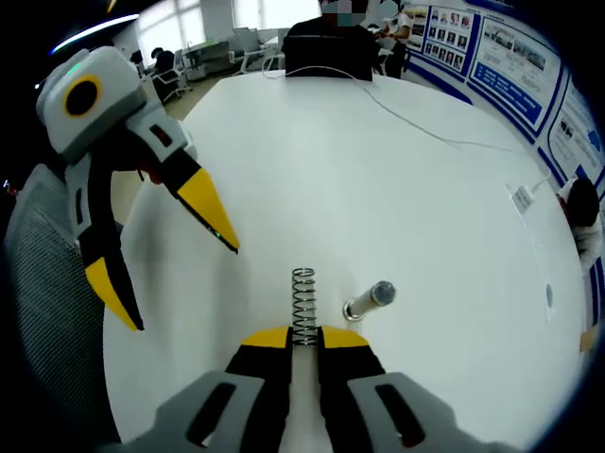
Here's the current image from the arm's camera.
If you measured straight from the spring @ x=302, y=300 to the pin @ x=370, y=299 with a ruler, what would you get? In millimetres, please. 57
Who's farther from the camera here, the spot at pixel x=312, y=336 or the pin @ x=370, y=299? spot at pixel x=312, y=336
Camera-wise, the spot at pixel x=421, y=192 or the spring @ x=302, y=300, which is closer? spring @ x=302, y=300
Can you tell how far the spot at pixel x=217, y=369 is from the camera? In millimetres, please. 104
